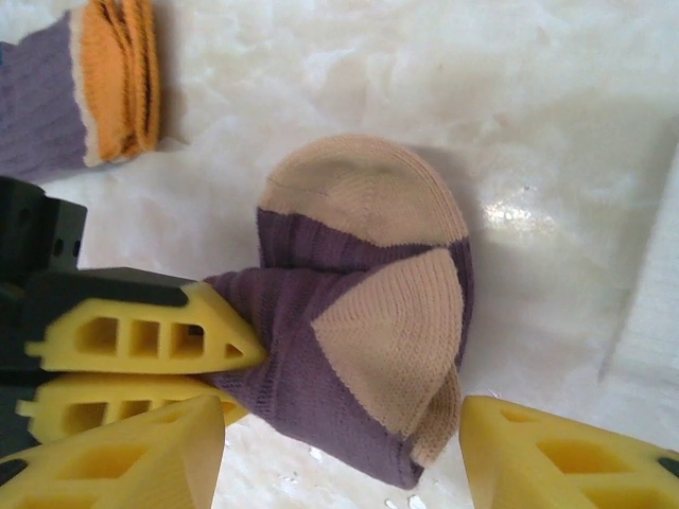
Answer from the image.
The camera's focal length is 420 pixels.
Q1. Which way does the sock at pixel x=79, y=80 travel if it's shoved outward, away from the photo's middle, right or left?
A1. left

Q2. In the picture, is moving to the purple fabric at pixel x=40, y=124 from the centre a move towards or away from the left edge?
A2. towards

